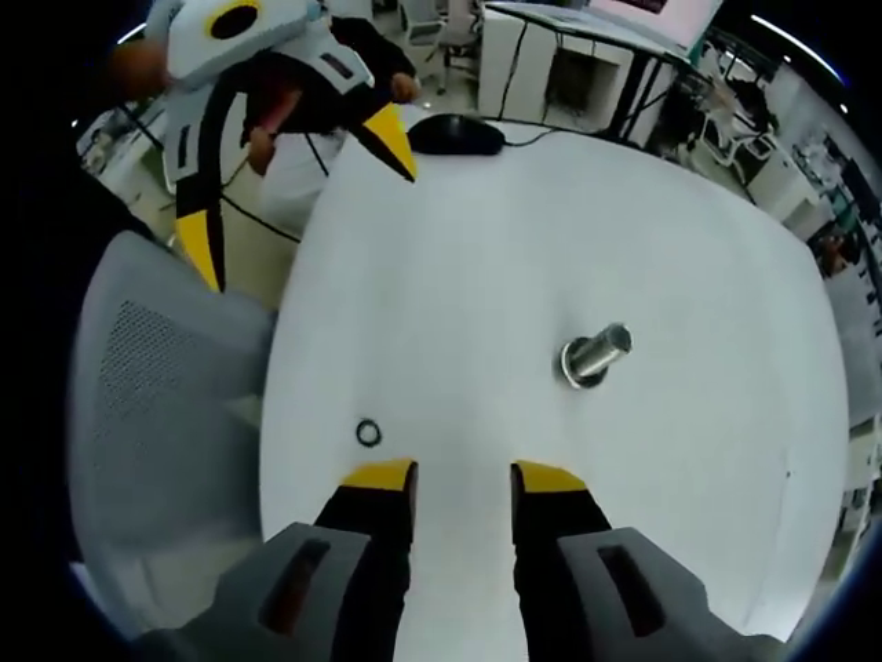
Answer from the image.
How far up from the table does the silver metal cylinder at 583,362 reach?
6.6 cm

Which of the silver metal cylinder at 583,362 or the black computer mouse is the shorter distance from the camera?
the silver metal cylinder

